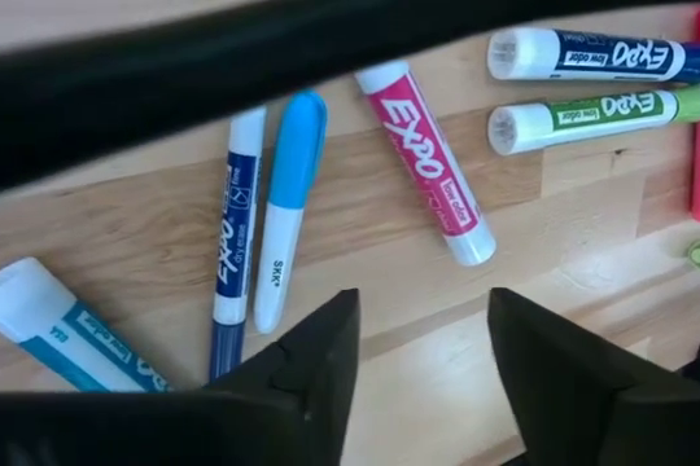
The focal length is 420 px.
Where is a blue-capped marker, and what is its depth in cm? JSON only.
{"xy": [300, 146], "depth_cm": 13.0}
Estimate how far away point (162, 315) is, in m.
0.143
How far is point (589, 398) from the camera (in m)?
0.064
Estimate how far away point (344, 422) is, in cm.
8.7
